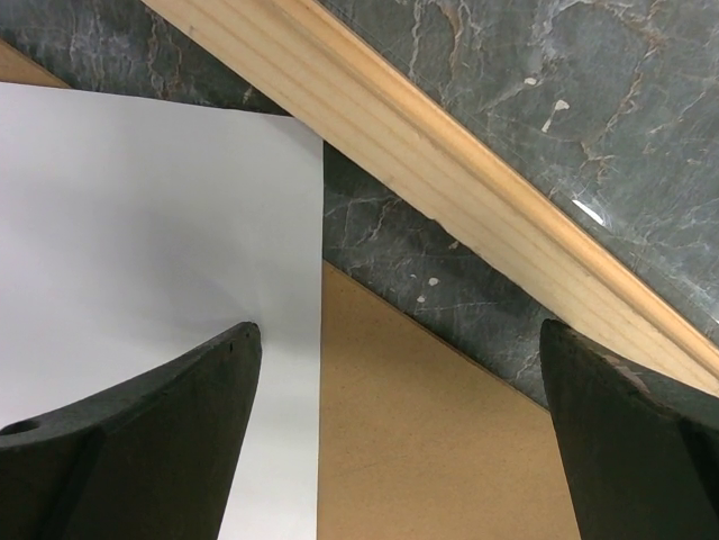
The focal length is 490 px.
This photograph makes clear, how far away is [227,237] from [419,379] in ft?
0.253

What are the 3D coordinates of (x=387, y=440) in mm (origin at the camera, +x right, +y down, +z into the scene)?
(11, 63, 179)

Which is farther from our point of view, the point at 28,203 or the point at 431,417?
the point at 431,417

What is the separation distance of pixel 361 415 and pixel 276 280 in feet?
0.197

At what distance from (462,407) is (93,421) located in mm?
121

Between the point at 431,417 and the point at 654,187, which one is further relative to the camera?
the point at 431,417

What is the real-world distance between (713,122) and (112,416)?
0.151 metres

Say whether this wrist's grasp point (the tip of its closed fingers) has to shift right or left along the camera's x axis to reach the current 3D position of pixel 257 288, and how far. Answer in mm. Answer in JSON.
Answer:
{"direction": "left", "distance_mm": 43}

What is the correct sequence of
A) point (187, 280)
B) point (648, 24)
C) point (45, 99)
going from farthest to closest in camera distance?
point (187, 280)
point (45, 99)
point (648, 24)

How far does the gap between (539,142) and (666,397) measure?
0.072 metres

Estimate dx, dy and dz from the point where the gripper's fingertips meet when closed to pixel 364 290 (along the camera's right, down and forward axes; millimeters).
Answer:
(-10, -13, 0)

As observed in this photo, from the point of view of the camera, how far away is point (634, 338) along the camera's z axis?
136mm

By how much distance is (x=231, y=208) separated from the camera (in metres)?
0.139

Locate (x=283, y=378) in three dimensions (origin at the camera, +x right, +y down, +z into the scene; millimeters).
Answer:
(-25, 37, 168)

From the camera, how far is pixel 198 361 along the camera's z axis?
0.365ft

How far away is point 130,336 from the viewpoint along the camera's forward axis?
0.540 ft

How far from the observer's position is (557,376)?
12.6cm

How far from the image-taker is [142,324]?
6.37 inches

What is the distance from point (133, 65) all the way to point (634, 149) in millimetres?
130

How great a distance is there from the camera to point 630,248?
0.450 feet

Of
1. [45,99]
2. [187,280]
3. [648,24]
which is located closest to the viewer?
[648,24]

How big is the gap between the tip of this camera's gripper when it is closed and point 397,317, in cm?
0.6

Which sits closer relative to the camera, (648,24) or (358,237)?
(648,24)

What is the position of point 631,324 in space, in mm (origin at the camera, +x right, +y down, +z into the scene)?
(80, 16, 135)

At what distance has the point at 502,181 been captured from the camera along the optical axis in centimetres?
11.8

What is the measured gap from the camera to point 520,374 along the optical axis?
0.163 m

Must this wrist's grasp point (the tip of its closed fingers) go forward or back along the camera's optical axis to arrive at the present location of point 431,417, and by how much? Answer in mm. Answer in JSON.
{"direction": "forward", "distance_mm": 23}
